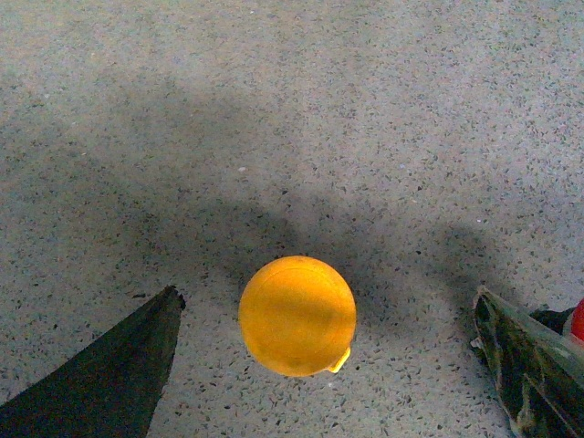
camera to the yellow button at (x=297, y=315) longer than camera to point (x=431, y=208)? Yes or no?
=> No.
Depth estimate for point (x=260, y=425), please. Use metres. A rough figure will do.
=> 0.17 m.
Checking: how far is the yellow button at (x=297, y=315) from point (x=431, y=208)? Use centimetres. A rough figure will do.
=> 13 cm.
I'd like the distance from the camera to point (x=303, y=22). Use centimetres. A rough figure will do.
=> 28 cm.
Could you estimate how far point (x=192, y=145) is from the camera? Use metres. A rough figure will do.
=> 0.23 m.
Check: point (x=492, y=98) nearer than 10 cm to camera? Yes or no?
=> No.
